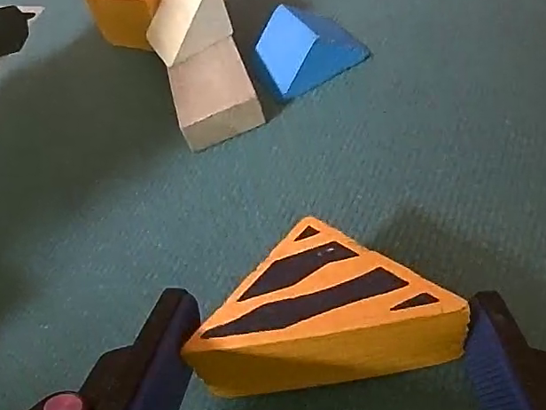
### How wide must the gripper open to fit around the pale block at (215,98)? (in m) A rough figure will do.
0.03 m.

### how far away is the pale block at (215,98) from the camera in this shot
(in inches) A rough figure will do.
7 in.

